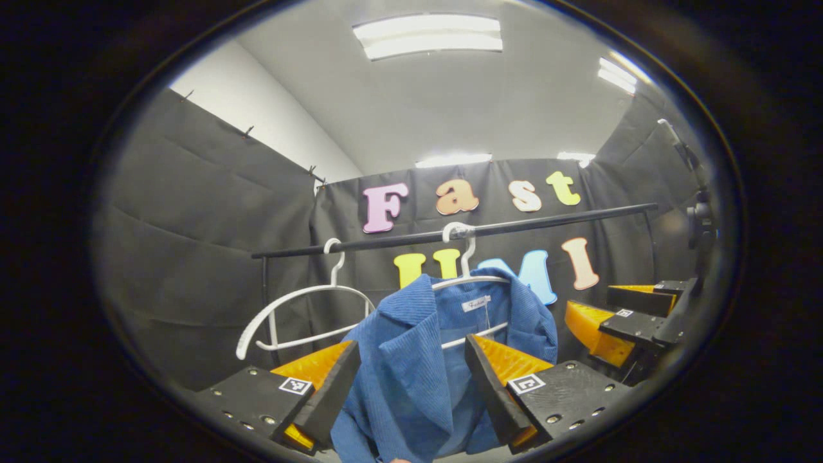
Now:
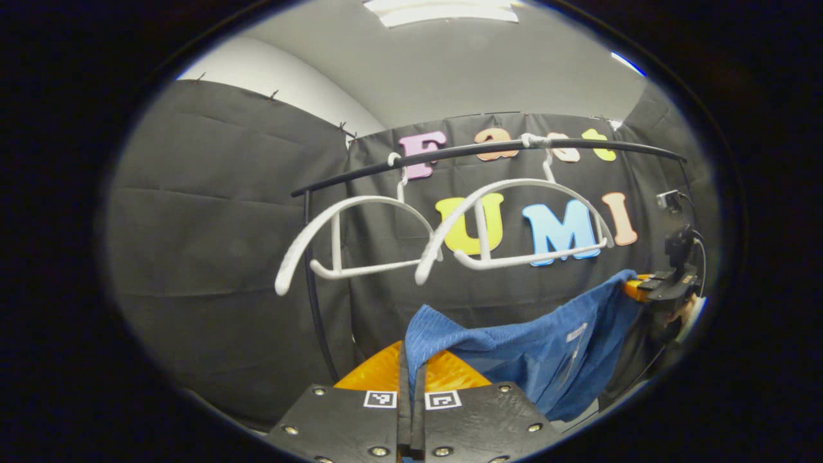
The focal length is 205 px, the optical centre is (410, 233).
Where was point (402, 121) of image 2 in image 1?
[373, 164]
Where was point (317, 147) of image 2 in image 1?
[285, 192]
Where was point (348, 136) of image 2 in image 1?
[317, 181]
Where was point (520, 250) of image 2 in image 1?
hidden
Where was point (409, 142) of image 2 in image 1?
[373, 194]
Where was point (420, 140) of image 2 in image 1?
[383, 192]
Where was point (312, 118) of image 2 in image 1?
[283, 161]
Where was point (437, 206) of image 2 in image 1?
[395, 261]
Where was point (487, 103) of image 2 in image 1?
[458, 147]
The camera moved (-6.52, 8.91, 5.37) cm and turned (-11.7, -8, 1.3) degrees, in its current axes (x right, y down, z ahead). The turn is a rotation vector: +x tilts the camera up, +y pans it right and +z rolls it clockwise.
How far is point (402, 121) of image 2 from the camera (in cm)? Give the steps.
Same point in image 1: (373, 164)
Lens distortion: too large to triangulate
Depth ≈ 260.9 cm
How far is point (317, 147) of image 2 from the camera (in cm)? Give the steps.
Same point in image 1: (285, 192)
Lens distortion: too large to triangulate
Depth ≈ 99.7 cm
